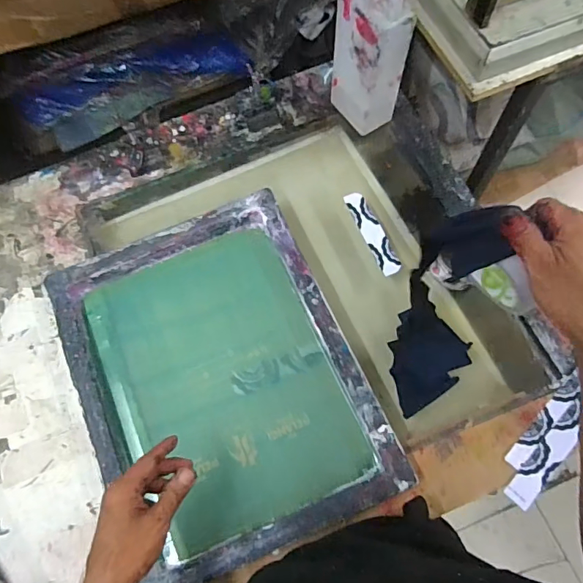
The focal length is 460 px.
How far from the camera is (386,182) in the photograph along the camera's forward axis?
75.5 centimetres

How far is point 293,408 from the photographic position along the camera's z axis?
60.6 centimetres

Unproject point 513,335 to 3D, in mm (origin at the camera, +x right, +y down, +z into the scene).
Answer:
(308, 62, 640)

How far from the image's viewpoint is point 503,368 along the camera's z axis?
64.0 centimetres

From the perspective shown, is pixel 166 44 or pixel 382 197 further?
pixel 166 44

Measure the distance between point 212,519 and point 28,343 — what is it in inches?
14.28

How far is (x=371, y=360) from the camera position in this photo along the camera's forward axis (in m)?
0.655

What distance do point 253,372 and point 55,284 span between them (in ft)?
1.017

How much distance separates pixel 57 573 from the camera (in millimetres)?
537

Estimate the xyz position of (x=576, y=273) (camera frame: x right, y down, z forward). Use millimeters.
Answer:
(212, -13, 346)

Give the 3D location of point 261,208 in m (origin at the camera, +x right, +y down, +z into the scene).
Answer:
(-0.045, -0.122, 0.679)

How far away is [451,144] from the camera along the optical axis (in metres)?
1.403

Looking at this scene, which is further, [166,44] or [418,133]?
[166,44]

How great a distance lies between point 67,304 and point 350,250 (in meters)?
0.430

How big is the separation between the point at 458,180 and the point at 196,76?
0.619 m

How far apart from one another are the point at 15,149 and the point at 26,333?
468mm

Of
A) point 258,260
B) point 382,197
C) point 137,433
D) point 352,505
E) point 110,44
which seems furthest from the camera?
point 110,44

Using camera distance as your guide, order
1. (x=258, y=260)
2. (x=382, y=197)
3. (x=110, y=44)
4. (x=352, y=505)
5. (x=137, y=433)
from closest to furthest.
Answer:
1. (x=352, y=505)
2. (x=137, y=433)
3. (x=258, y=260)
4. (x=382, y=197)
5. (x=110, y=44)

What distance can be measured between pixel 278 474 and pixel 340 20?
0.611 metres

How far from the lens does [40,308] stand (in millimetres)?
667

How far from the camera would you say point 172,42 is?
3.186ft

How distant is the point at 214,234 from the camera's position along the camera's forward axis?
2.266ft

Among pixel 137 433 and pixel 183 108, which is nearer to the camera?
pixel 137 433
